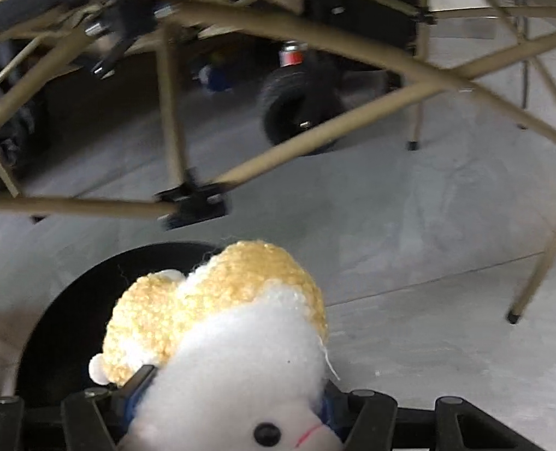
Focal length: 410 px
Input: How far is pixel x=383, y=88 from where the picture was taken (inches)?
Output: 40.1
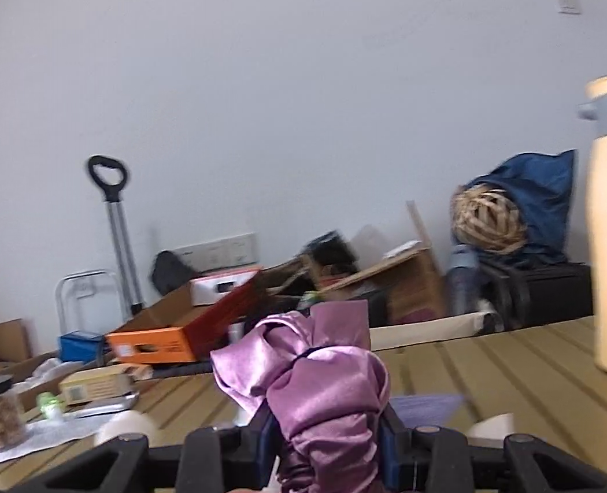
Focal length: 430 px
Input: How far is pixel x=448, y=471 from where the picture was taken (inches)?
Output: 2.8
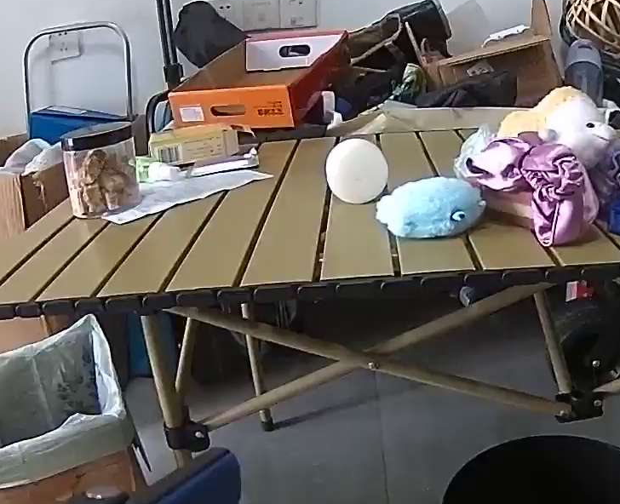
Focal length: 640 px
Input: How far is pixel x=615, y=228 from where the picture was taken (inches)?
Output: 19.3
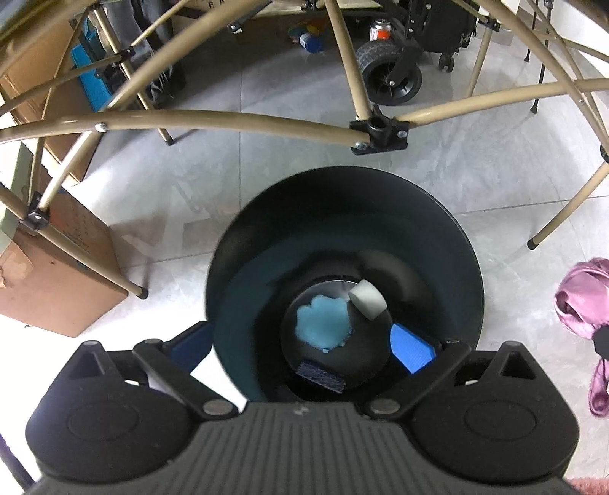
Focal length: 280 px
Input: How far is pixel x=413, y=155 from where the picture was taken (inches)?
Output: 23.0
